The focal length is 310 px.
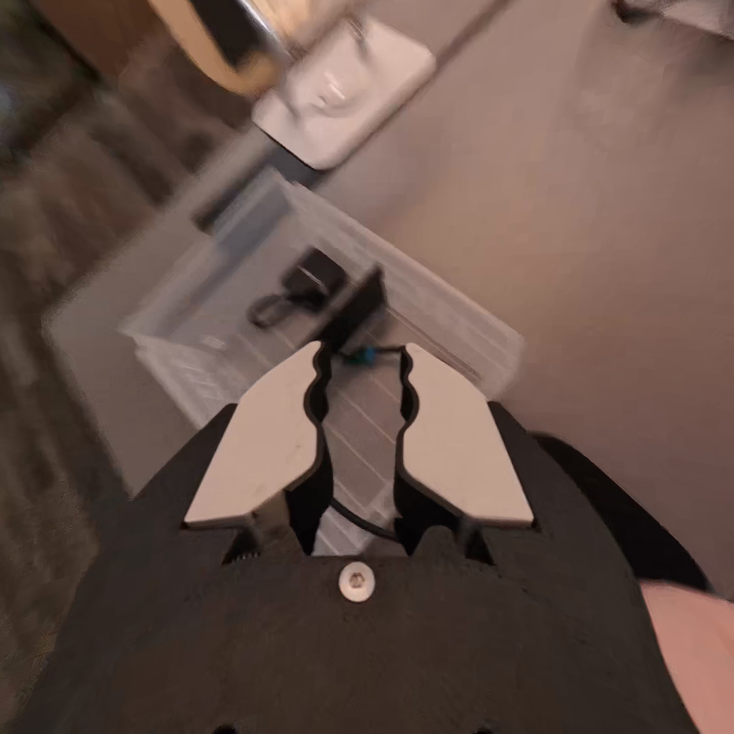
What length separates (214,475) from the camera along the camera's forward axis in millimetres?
72

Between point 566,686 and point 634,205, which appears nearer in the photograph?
point 566,686

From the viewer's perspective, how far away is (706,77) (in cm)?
32.6

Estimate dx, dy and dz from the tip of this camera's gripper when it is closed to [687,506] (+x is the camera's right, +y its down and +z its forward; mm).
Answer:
(264, 124, 109)

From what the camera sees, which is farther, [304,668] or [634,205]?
[634,205]

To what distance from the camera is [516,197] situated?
0.345 m

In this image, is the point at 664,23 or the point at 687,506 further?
the point at 664,23

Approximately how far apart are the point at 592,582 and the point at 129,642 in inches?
2.89

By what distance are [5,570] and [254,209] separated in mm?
1911

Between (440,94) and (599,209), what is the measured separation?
25.2 cm

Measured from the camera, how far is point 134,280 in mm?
442

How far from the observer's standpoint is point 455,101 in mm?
392

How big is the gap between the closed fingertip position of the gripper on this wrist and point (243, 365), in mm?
271

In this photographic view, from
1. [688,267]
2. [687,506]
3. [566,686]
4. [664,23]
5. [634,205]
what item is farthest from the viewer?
[664,23]

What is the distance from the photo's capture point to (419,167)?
382mm

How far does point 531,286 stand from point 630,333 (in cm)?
9.7

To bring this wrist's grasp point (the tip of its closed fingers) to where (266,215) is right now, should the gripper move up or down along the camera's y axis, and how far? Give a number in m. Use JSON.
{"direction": "up", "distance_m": 0.151}

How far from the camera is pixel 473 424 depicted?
8.5cm

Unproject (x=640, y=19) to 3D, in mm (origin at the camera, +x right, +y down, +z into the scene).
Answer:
(281, -357, 316)

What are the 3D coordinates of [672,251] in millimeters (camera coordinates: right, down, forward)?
(294, -111, 296)

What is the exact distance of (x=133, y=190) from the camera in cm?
158.9

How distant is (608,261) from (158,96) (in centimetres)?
244.8

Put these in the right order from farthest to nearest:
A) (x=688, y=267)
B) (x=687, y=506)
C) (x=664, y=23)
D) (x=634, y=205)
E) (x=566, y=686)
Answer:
(x=664, y=23) > (x=634, y=205) > (x=688, y=267) > (x=687, y=506) > (x=566, y=686)

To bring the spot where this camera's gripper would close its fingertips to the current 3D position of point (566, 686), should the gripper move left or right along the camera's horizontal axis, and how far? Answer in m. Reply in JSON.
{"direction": "right", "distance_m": 0.026}

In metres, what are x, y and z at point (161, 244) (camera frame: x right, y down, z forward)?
(-0.300, -0.179, 0.449)

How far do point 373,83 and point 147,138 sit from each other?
1.914 meters

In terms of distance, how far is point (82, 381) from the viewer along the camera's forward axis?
42.0cm
